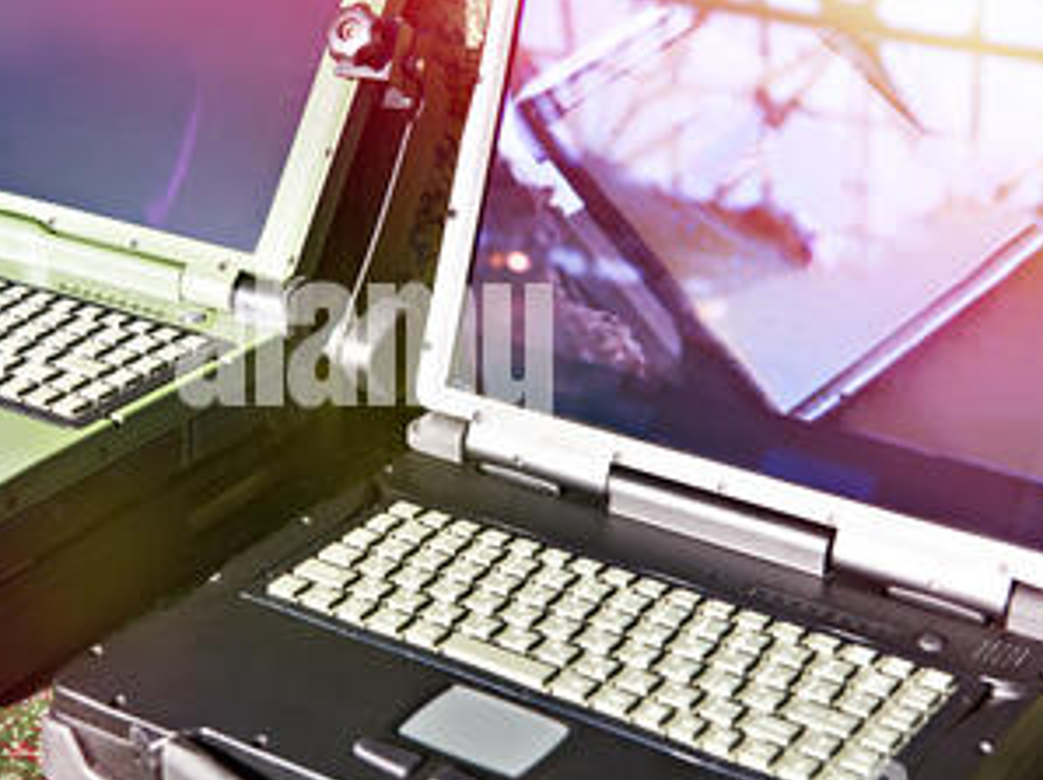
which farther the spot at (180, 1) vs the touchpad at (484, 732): spot at (180, 1)
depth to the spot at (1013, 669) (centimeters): 107.2
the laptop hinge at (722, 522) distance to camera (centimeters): 116.4
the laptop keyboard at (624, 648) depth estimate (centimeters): 108.4
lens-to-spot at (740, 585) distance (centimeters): 113.5
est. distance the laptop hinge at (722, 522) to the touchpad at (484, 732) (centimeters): 18.7
